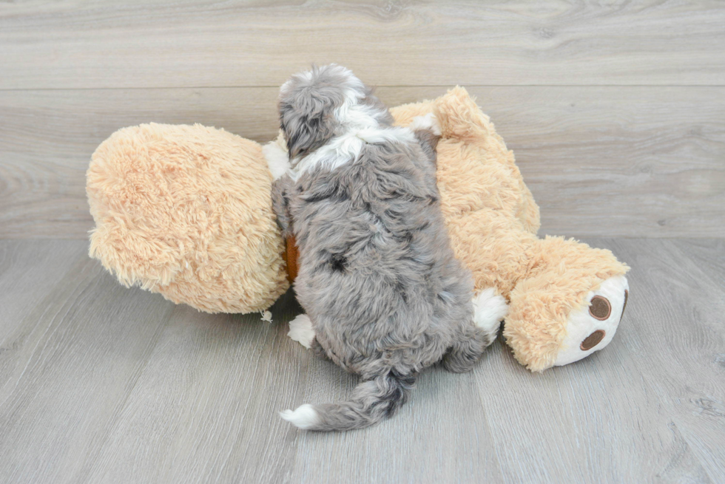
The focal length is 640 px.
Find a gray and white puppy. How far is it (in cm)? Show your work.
Pixel: (371, 247)
Edge pixels: (327, 67), (404, 401)
Size in the image = sqrt((404 - 327)^2 + (401 - 67)^2) = 343 px
Actual size ≈ 31.5 cm
Depth = focal length * actual size / size in the image = 640 * 31.5 / 343 = 58.8 cm
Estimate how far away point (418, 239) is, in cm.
58.5
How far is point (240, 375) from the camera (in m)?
0.638
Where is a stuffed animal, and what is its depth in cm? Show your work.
Pixel: (242, 250)
Edge pixels: (86, 187), (626, 268)
Size in the image = sqrt((626 - 86)^2 + (268 - 187)^2) = 546 px
Actual size ≈ 54.6 cm
Depth = focal length * actual size / size in the image = 640 * 54.6 / 546 = 64.0 cm
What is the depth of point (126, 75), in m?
0.760
